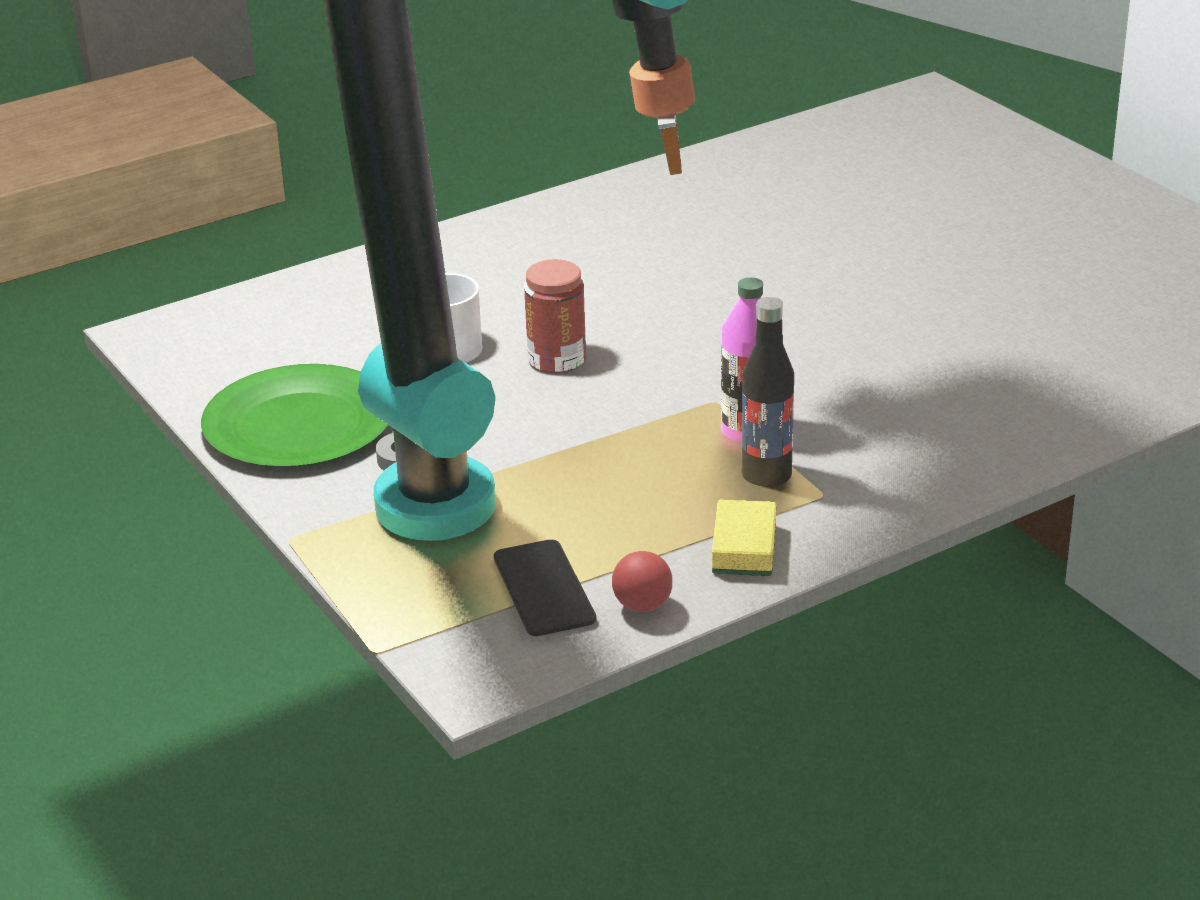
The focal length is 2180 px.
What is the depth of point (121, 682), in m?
3.739
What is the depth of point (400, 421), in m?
2.434
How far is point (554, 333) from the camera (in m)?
2.777
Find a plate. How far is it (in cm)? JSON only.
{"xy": [290, 416], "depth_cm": 273.7}
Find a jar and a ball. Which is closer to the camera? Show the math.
Jar: pixel (555, 316), depth ≈ 276.3 cm
Ball: pixel (642, 581), depth ≈ 234.4 cm
Depths: 234.4 < 276.3
Answer: ball
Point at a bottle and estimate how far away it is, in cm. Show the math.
Position in the image: (768, 401)
Opposite edges: (742, 391), (793, 392)
Apparent size = √((793 − 742)² + (392 − 391)²) = 51 px
Physical size ≈ 5.9 cm
Depth = focal length × physical size / apparent size = 2180 × 5.9 / 51 = 252.2 cm
